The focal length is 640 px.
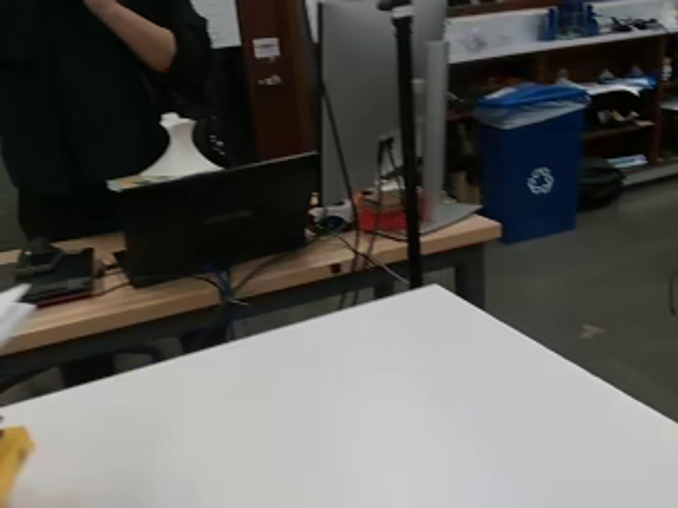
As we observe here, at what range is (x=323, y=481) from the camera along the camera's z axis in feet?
1.540

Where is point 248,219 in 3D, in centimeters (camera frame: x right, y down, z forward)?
(-17.3, -6.5, 119.6)

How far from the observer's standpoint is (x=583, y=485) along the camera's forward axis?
44.0cm

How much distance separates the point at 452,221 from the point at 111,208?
82.0 centimetres

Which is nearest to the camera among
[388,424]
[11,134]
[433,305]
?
[388,424]

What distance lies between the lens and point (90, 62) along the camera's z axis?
4.555 ft

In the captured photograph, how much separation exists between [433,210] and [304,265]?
0.313 meters

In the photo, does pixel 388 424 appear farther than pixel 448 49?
No

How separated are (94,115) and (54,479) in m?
1.080

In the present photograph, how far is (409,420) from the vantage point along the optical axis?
0.528 metres

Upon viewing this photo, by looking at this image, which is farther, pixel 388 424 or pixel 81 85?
pixel 81 85

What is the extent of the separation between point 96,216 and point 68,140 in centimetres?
20.5

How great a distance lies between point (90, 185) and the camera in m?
1.506

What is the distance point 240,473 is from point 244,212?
743 mm

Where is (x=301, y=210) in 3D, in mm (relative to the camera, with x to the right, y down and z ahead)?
(-78, -85, 1247)

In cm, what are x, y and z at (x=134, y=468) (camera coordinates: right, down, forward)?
(-16.2, 16.8, 50.5)

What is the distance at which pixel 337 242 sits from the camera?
4.353ft

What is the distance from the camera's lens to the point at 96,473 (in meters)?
0.506

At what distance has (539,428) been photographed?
501mm

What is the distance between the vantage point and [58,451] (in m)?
0.537

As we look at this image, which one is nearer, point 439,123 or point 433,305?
point 433,305

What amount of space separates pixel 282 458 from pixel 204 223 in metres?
0.719

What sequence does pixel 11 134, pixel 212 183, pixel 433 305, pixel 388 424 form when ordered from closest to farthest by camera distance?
1. pixel 388 424
2. pixel 433 305
3. pixel 212 183
4. pixel 11 134
